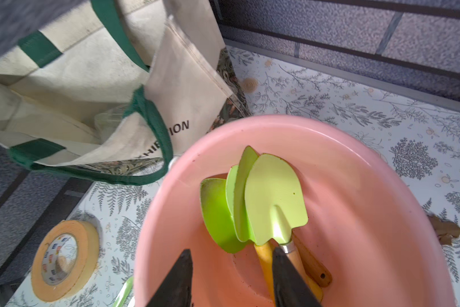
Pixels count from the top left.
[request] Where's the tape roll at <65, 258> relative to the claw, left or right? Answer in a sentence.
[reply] With the gripper as reference, the tape roll at <65, 258> sits to the left.
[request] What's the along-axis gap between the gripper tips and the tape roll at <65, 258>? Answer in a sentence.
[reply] In the gripper's forward direction, the gap from the tips to the tape roll at <65, 258> measures 17 cm.
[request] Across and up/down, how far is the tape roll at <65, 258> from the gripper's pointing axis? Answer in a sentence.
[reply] The alignment correction needed for the tape roll at <65, 258> in the gripper's own frame is 31 cm to the left and 25 cm down.
